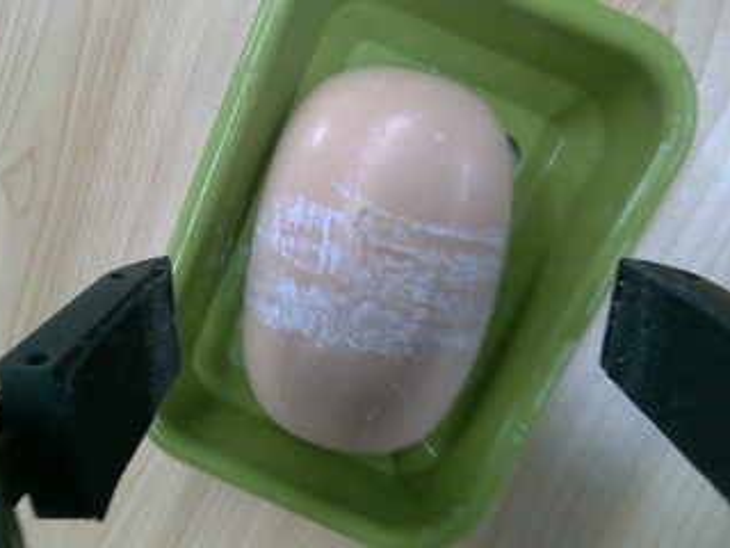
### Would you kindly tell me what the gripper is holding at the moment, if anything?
Nothing; its fingers are open.

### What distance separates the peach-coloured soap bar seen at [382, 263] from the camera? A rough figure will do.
Somewhere near 10 centimeters.

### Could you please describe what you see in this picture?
A smooth, peach-coloured oval object that looks like a bar of soap lies in a green rectangular dish, with whitish, scuffed marks across its middle. The dish rests on a pale wood-grain surface, and two black gripper fingers are visible at the left and right edges.

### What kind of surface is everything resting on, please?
Everything is resting on a light-coloured surface with a wood-grain pattern.

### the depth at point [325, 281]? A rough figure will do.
Maybe 10 centimeters.

